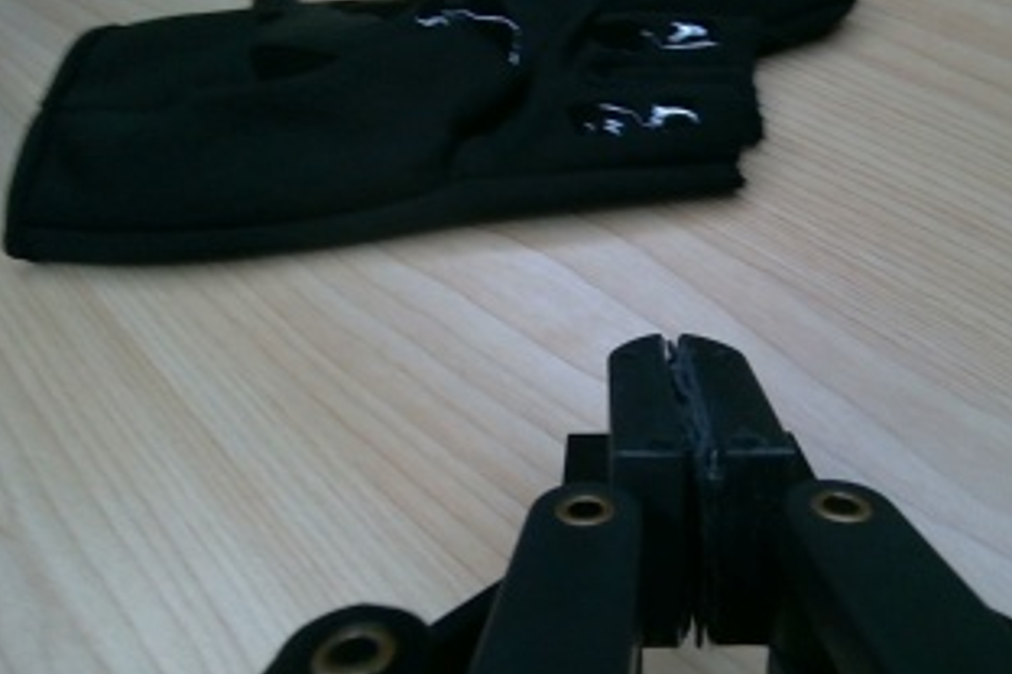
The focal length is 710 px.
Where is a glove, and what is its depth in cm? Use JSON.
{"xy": [381, 115], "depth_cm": 16.9}
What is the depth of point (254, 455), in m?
0.141
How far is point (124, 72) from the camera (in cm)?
18.9
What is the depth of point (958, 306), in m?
0.147
